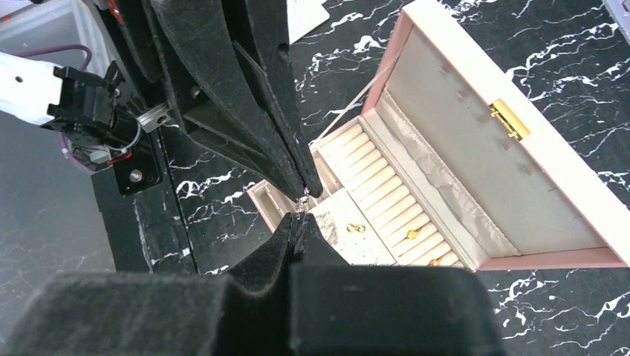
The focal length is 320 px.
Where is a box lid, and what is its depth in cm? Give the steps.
Pixel: (543, 196)
Endpoints: (389, 44), (577, 248)
Apparent span = sqrt((577 - 389)^2 + (248 - 44)^2) = 277 px
Real span: about 22.5 cm
Depth = focal length * real span / apparent span = 320 * 22.5 / 277 = 26.0 cm
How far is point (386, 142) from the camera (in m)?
0.394
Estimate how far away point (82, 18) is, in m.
0.565
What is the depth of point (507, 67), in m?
0.474
